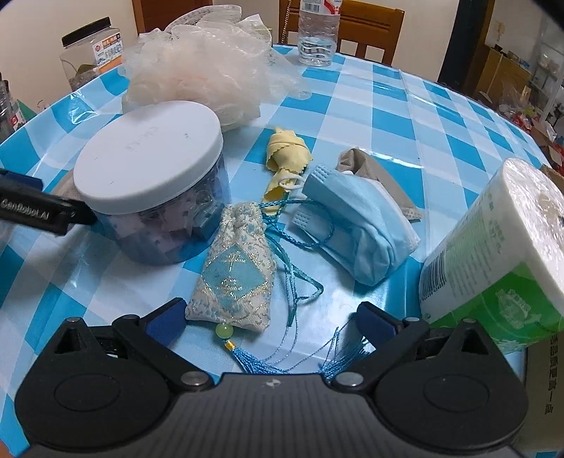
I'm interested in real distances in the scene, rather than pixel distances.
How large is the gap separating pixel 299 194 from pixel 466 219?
0.377 ft

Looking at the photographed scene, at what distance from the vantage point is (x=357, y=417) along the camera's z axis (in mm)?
46

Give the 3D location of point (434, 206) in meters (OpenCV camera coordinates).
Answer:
(0.142, -0.031, 0.201)

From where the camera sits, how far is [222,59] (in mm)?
156

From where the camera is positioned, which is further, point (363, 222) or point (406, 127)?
point (406, 127)

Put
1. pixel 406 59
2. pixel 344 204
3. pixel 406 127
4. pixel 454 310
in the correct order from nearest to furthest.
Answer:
pixel 454 310
pixel 344 204
pixel 406 127
pixel 406 59

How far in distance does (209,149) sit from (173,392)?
0.11 meters

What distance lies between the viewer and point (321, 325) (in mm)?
147

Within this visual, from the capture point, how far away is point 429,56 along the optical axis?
4.157ft

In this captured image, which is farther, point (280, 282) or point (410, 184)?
point (410, 184)

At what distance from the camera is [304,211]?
0.18 metres

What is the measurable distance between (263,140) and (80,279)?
0.20 metres

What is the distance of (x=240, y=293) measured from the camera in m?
0.14

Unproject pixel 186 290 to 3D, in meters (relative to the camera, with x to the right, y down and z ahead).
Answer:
(-0.055, 0.031, 0.156)

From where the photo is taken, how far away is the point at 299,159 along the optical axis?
19.5 cm

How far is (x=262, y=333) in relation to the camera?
0.14m

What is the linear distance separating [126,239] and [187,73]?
122mm

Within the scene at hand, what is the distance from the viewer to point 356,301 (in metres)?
0.15

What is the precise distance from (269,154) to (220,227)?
0.08 meters

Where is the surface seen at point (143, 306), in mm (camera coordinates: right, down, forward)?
(-83, 41, 148)

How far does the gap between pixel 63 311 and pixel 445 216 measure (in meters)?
0.32

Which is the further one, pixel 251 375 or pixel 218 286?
pixel 218 286

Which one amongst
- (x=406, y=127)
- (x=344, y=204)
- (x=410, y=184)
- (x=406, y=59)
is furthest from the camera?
(x=406, y=59)
